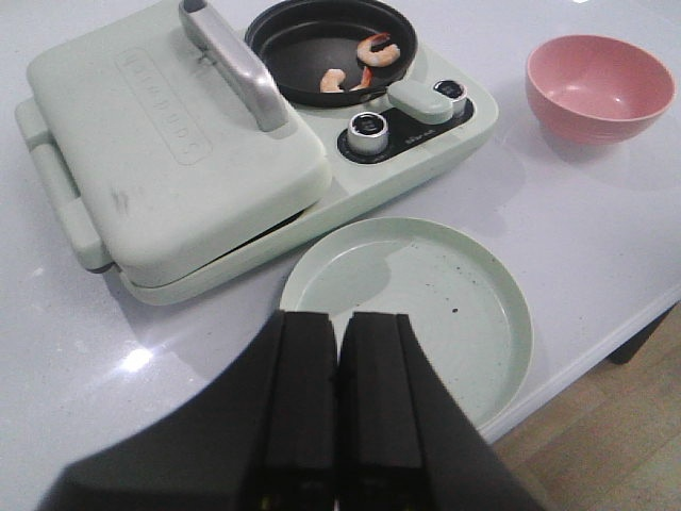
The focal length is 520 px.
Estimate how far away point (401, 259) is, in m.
0.434
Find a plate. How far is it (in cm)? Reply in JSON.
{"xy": [415, 266], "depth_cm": 43.0}
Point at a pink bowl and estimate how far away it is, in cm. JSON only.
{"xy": [597, 89], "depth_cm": 54.8}
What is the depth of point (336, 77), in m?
0.485
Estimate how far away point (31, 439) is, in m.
0.354
